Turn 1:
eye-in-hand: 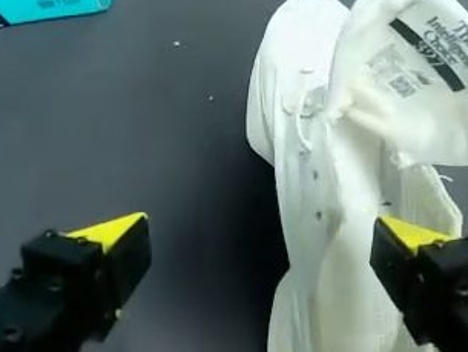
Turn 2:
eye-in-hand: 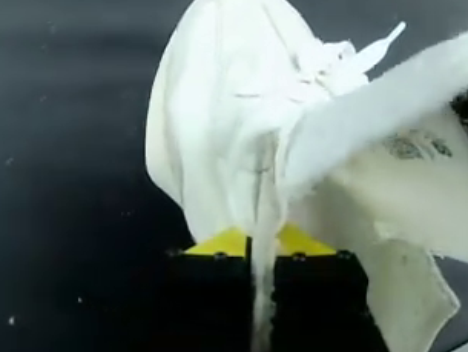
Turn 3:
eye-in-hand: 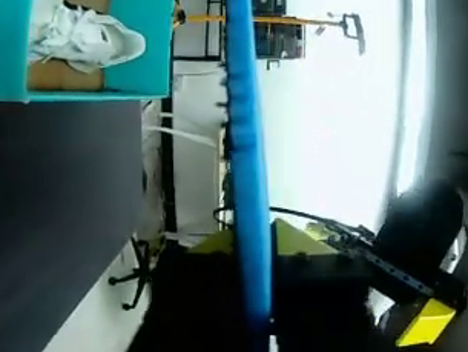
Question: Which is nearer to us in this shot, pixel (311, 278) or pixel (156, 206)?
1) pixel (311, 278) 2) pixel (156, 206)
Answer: 1)

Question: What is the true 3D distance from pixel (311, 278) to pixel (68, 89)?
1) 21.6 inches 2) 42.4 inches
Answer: 1)

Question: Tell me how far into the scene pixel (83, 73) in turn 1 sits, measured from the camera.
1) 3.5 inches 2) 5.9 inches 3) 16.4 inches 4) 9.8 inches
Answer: 4)

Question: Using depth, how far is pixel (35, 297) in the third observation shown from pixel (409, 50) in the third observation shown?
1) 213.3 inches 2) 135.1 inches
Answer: 2)

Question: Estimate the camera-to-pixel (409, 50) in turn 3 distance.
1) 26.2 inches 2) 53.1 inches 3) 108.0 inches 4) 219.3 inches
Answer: 3)

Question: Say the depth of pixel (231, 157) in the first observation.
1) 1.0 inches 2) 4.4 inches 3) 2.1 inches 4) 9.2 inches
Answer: 4)

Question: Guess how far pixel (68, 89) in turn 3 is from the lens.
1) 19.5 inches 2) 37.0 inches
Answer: 1)

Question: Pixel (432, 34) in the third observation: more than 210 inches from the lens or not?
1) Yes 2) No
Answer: 2)

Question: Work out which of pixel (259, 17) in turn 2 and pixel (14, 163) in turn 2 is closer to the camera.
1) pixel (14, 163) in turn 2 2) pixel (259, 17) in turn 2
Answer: 2)

